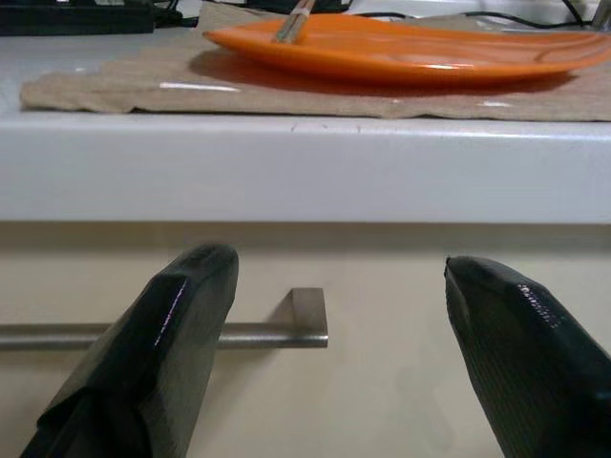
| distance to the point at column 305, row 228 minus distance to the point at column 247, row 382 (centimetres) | -5.8 |
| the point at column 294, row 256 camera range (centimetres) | 17.1 |
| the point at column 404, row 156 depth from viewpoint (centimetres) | 13.8 |
